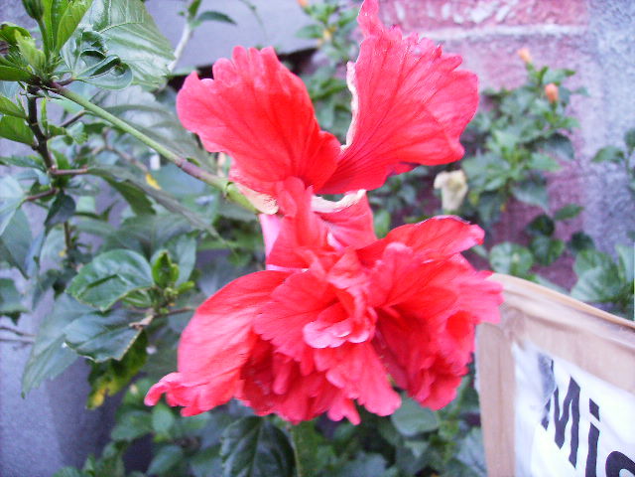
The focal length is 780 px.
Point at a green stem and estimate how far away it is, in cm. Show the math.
Pixel: (158, 148)
Opposite edges: (51, 84), (255, 210)
Span in the image = √((255 − 51)² + (210 − 84)²) = 240 px
Real span ≈ 7.1 cm
Distance from the camera = focal length × real span / span in the image = 780 × 7.1 / 240 = 23.1 cm
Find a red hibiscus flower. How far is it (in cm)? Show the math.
Pixel: (336, 322)
Opposite edges: (152, 388), (494, 283)
Span in the image = √((494 − 152)² + (388 − 283)²) = 358 px
Real span ≈ 9.5 cm
Distance from the camera = focal length × real span / span in the image = 780 × 9.5 / 358 = 20.7 cm
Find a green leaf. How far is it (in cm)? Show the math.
Pixel: (156, 196)
Opposite edges: (91, 167), (218, 236)
Span in the image = √((218 − 91)² + (236 − 167)²) = 145 px
Real span ≈ 5.8 cm
Distance from the camera = focal length × real span / span in the image = 780 × 5.8 / 145 = 31.2 cm
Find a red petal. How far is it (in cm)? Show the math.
Pixel: (258, 120)
Opposite edges: (190, 75), (327, 176)
Span in the image = √((327 − 190)² + (176 − 75)²) = 170 px
Real span ≈ 4.5 cm
Distance from the camera = focal length × real span / span in the image = 780 × 4.5 / 170 = 20.6 cm
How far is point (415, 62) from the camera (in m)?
0.21
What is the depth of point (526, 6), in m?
0.59
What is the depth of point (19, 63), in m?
0.22
